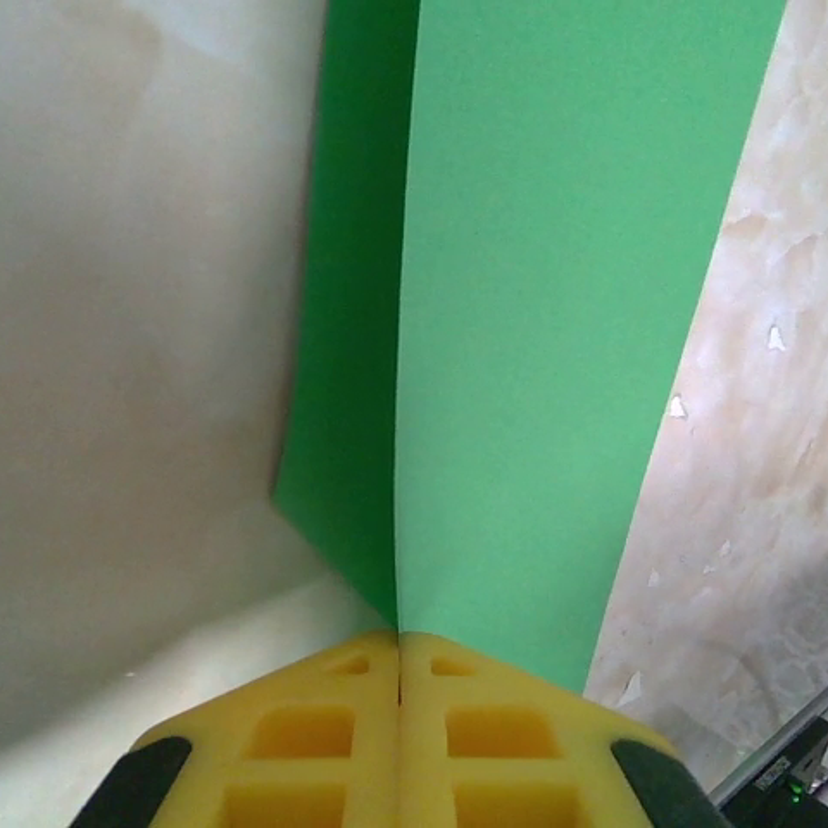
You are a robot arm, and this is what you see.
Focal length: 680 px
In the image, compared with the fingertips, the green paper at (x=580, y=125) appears higher.
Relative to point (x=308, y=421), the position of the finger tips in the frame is lower.
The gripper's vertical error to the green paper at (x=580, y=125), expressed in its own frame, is 7 centimeters up.
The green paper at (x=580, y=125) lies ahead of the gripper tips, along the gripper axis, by 5 centimeters.
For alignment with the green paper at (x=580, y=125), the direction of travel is right.
